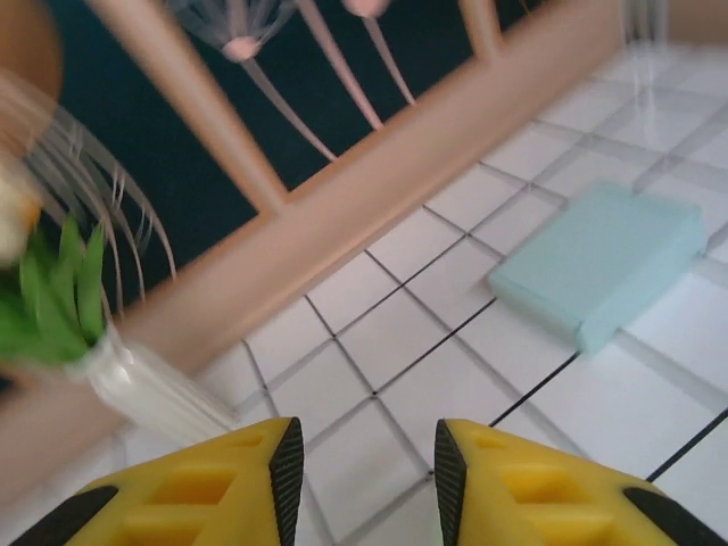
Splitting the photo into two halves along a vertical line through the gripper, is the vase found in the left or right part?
left
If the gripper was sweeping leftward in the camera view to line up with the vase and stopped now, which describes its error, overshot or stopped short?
stopped short
